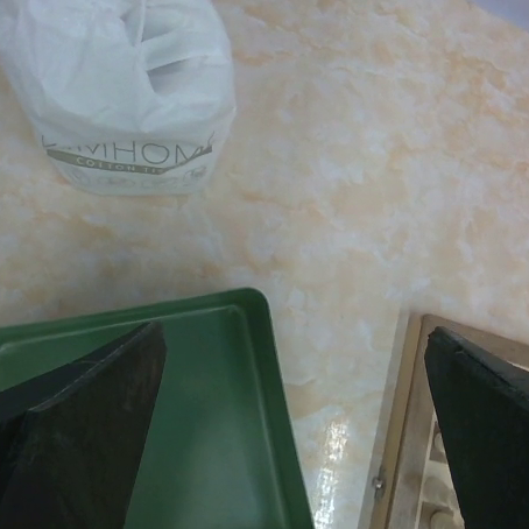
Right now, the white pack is 17 cm from the gripper tips.
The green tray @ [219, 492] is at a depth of 33 cm.
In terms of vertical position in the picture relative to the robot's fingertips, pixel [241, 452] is further down.
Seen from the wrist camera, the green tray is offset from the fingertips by 5 cm left.
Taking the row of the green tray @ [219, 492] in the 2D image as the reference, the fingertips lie above it.
